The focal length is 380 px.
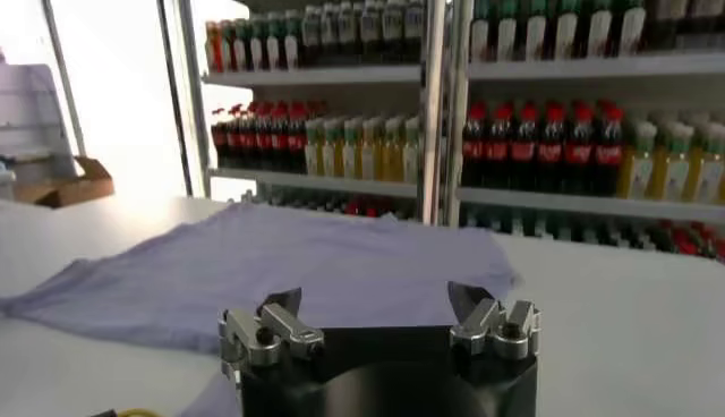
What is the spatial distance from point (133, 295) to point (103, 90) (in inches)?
99.15

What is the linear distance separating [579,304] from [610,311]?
0.025 meters

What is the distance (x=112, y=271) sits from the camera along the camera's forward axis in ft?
1.364

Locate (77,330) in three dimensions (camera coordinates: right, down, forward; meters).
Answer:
(-0.262, 0.106, 0.338)

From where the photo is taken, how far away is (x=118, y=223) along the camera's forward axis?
0.535 metres

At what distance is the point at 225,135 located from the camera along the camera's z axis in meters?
0.965

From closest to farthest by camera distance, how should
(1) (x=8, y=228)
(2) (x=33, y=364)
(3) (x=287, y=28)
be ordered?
(2) (x=33, y=364)
(1) (x=8, y=228)
(3) (x=287, y=28)

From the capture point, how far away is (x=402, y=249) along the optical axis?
1.422 feet

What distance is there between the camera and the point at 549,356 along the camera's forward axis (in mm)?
296

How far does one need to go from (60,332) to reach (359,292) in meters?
0.276

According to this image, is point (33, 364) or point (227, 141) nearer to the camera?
point (33, 364)

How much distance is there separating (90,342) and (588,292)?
45.8 centimetres

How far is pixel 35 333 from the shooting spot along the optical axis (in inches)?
13.34

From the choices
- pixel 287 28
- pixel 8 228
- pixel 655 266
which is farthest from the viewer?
pixel 287 28

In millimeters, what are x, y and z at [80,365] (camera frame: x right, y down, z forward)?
(-235, 125, 307)

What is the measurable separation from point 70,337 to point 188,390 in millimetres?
144

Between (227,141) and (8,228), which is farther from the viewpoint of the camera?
(227,141)

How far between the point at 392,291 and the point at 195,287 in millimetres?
203

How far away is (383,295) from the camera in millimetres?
366

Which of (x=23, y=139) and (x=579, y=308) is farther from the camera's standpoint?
(x=23, y=139)

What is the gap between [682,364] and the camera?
0.935ft

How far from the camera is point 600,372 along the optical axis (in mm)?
282

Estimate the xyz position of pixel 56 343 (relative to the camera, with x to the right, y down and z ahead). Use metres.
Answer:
(-0.273, 0.115, 0.328)
